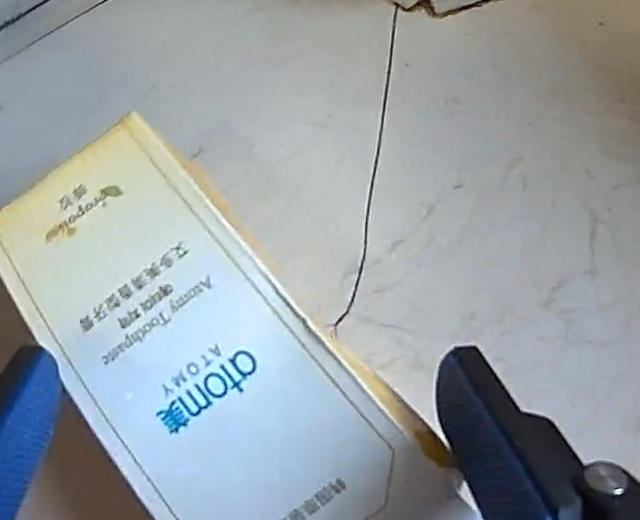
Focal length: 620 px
How far from the camera would you say the yellow-and-white cardboard toothpaste box seen at (x=236, y=392) is, in mm?
Approximately 115 mm.

depth of the spot at pixel (x=625, y=407)
Give it in mm.
Approximately 143 mm.

What's the straight distance from the yellow-and-white cardboard toothpaste box seen at (x=236, y=392) over to the spot at pixel (x=227, y=16), in mm?
Approximately 139 mm.

How far away from the viewer does the spot at pixel (x=227, y=16) sit, in mm?
Approximately 198 mm.

Judge whether the spot at pixel (x=108, y=501) lies more than 400 mm away from the camera.
No.

